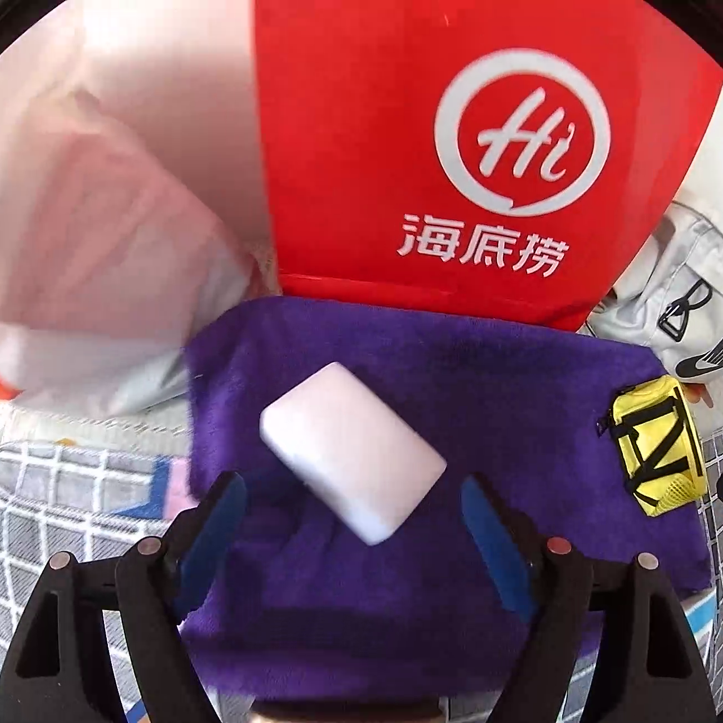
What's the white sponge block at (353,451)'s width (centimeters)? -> About 5.5 centimeters
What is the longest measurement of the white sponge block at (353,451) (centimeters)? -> About 8.0 centimeters
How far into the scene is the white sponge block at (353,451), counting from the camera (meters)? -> About 0.153 meters
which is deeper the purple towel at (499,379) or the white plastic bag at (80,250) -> The purple towel
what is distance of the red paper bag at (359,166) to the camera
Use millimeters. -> About 125 millimeters
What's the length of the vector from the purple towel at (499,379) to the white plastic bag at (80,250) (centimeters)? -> About 24.3 centimeters
